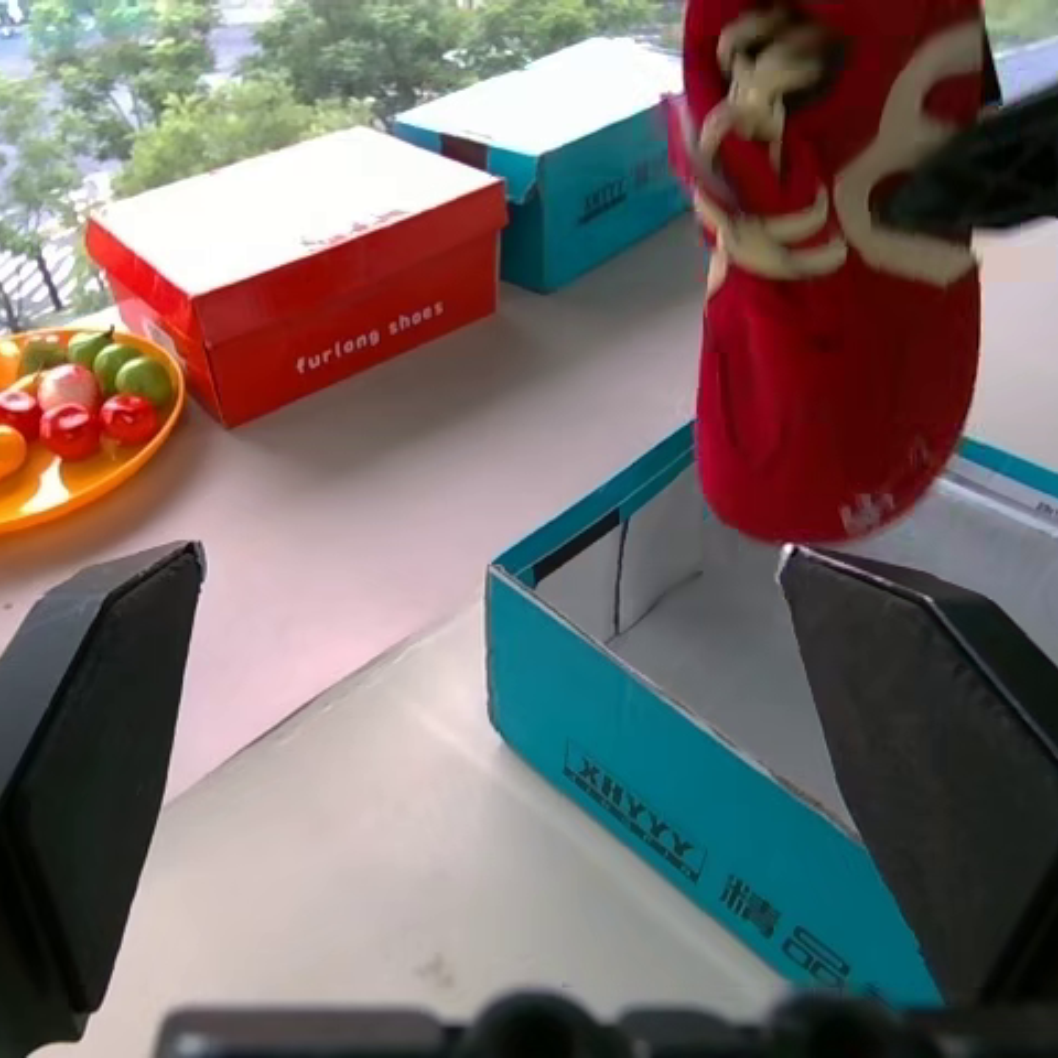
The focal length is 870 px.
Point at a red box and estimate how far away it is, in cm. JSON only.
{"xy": [298, 265], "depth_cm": 44.5}
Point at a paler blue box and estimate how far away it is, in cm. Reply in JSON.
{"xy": [565, 142], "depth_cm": 50.9}
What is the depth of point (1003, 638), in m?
0.072
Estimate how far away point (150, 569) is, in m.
0.088
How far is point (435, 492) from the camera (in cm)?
42.7
